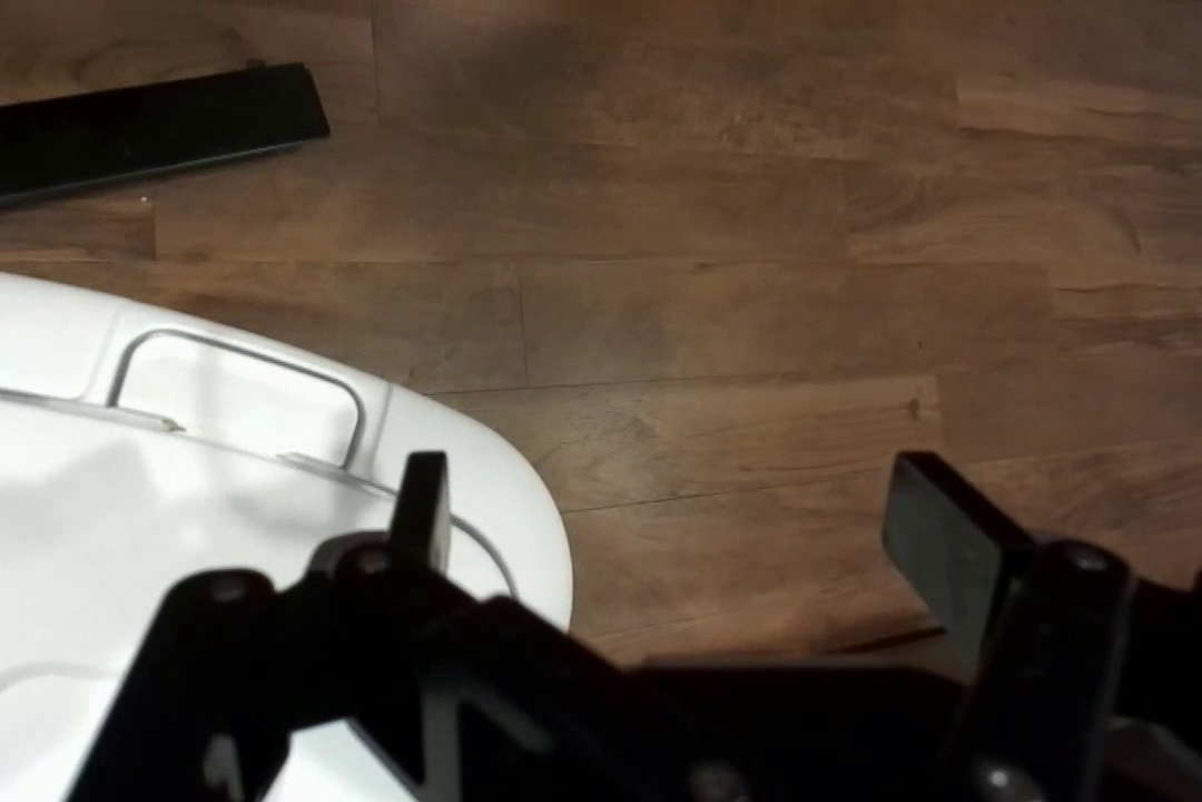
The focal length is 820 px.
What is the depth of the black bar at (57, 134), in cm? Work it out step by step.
Actual size ≈ 8.3 cm
Edges: (51, 99), (67, 192)
Size in the image = √((67 - 51)² + (192 - 99)²) = 94 px
Distance from the camera = focal length × actual size / size in the image = 820 × 8.3 / 94 = 72.4 cm
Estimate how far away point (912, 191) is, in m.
1.203
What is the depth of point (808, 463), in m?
1.101
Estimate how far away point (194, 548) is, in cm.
28.1
